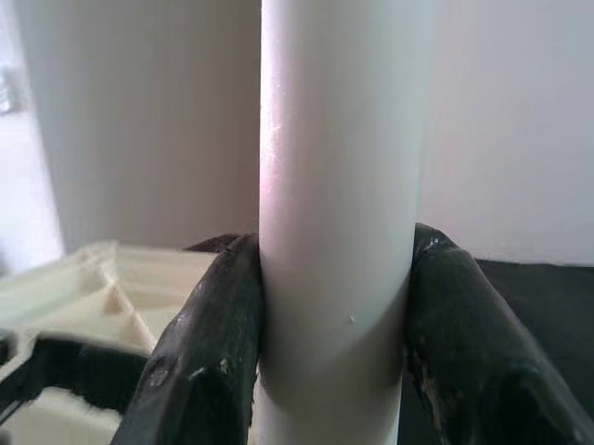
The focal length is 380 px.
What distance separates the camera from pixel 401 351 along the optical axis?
0.254 ft

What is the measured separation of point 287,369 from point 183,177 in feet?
2.718

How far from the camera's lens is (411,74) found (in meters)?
0.066

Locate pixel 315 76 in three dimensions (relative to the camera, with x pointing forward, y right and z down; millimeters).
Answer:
(64, 3, -24)

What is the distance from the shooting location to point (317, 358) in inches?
2.84

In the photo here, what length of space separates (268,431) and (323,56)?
78 mm

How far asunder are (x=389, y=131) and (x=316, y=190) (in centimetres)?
1.7

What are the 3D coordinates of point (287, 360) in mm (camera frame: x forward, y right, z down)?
(75, -2, 29)

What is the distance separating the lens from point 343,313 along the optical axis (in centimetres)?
7.0

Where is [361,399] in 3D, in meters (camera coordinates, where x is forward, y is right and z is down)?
(0.075, 0.013, 0.037)

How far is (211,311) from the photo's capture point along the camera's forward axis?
64mm

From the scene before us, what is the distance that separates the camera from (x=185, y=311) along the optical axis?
0.216ft

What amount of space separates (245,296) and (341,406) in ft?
0.098

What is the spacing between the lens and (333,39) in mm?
62

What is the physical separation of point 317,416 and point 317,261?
3.3cm

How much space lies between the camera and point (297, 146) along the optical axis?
67 mm

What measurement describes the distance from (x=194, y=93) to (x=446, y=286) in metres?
0.858

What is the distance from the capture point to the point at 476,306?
0.061 m
